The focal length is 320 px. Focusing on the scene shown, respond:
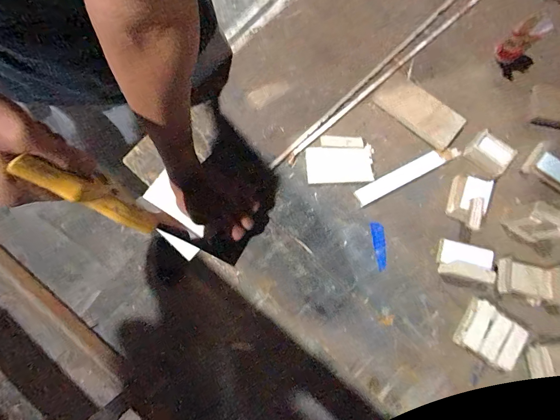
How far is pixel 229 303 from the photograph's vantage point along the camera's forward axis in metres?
1.265

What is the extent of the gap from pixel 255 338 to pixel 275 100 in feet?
3.167

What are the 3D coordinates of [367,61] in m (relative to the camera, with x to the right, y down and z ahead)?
(0.164, -0.279, 0.603)

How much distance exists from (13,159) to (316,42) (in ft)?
1.754

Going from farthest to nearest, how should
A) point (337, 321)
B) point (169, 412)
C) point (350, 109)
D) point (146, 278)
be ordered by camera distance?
1. point (146, 278)
2. point (169, 412)
3. point (350, 109)
4. point (337, 321)

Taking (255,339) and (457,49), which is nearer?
(457,49)

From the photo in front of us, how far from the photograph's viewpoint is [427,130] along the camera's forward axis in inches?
22.19

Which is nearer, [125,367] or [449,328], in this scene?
[449,328]

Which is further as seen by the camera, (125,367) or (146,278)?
(146,278)

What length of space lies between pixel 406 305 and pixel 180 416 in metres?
0.990

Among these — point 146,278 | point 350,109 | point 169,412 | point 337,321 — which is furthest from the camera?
point 146,278

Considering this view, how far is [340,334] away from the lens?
1.619ft

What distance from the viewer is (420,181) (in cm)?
55.2

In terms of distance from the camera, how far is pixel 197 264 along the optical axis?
1292mm

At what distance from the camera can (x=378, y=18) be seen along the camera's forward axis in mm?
628

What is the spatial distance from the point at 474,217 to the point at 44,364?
59.30 inches

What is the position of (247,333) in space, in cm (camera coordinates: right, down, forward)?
(-12.7, 47.9, 124.7)

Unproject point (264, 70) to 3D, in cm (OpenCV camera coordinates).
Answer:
(-2.8, -25.5, 58.6)

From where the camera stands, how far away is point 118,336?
3.858 ft

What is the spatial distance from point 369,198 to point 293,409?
965 millimetres

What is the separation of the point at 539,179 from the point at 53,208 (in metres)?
1.540

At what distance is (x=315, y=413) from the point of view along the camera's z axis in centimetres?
115.1

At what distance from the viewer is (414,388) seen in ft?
1.557
